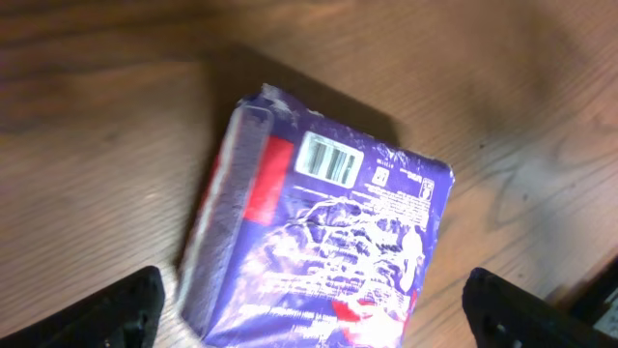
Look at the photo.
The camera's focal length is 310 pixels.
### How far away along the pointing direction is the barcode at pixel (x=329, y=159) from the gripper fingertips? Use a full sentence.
Projected onto the approach axis, the distance from the fingertips to the barcode at pixel (x=329, y=159) comes to 0.061 meters.

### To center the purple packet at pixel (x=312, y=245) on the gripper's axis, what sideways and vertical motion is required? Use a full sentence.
To center the purple packet at pixel (x=312, y=245) on the tool axis, the gripper moves 0.001 meters to the right and 0.020 meters down.

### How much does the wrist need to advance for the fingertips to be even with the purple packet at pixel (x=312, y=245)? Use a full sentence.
To be level with the purple packet at pixel (x=312, y=245), the gripper must still advance 0.045 meters.

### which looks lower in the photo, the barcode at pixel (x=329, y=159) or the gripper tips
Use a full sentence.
In the photo, the gripper tips appear lower than the barcode at pixel (x=329, y=159).

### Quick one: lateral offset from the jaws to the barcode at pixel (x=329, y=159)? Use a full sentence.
With respect to the gripper tips, the lateral displacement of the barcode at pixel (x=329, y=159) is 0.009 meters to the right.

